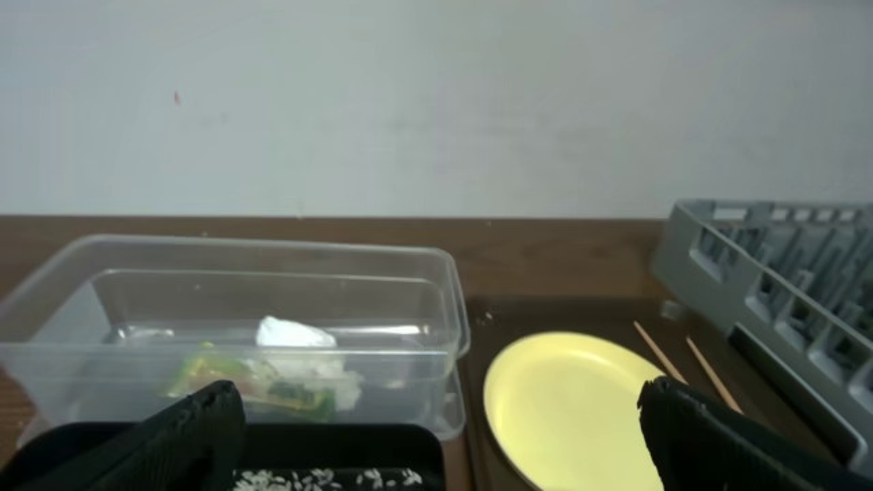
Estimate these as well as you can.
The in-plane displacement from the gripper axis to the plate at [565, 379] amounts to 11.8 centimetres to the right and 22.4 centimetres down.
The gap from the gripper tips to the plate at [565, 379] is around 35.4 centimetres.
